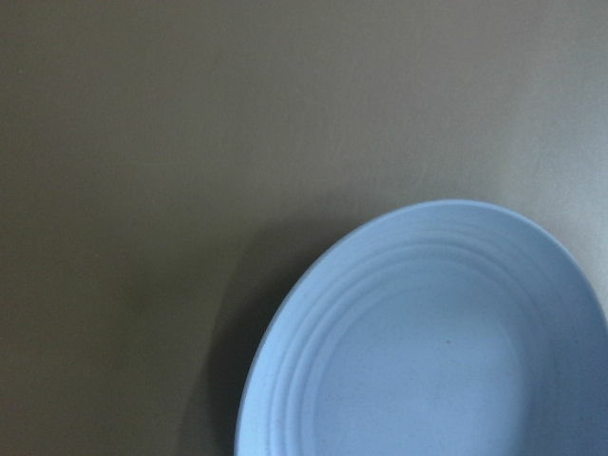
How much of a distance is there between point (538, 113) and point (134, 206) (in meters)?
0.244

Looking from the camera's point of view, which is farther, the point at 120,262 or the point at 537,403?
the point at 537,403

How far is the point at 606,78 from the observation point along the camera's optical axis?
298 mm

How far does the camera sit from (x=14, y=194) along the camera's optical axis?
18.3 centimetres

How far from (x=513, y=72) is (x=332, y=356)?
0.667 feet

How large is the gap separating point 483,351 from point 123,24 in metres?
0.252

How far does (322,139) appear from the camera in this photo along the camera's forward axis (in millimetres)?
229

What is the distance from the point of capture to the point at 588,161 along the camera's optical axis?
0.953 feet

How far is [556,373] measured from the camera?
10.46 inches

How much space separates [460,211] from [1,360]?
216 mm

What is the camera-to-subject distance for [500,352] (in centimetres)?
25.9

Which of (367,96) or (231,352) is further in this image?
(367,96)

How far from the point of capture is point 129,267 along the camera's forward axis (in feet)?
0.645

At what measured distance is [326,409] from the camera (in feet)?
0.723

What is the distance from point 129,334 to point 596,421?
10.53 inches

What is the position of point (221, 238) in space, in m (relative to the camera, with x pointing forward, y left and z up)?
(0.211, 0.039, -0.004)

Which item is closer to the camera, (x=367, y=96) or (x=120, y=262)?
(x=120, y=262)

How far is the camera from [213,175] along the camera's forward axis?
21.0 centimetres

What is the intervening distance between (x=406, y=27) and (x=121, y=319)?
21.3 cm

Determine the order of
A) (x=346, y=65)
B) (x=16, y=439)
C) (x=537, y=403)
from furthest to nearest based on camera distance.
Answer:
(x=537, y=403) → (x=346, y=65) → (x=16, y=439)

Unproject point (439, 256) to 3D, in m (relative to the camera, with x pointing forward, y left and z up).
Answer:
(0.238, -0.073, -0.014)

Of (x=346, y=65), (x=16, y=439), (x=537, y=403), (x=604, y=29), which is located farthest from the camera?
(x=604, y=29)

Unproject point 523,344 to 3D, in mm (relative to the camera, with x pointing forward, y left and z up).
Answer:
(263, -131, -68)
